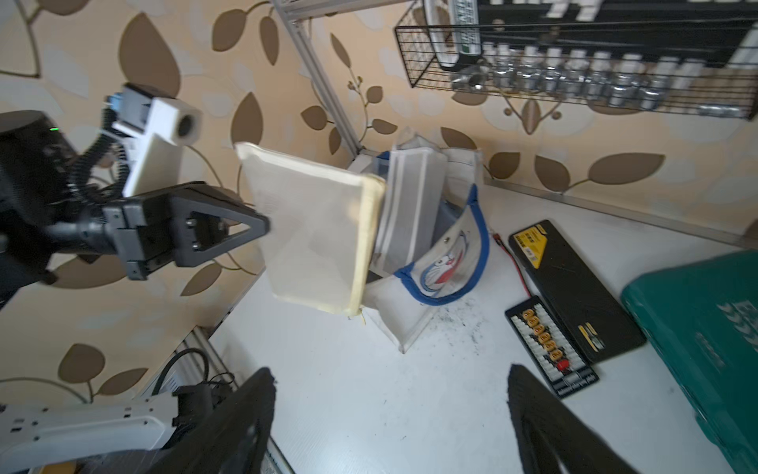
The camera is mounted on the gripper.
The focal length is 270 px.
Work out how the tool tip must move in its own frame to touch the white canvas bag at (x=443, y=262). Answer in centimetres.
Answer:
Right: 8.9 centimetres, down: 13.9 centimetres and forward: 29.2 centimetres
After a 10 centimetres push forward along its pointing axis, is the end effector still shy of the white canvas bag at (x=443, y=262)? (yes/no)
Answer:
Yes
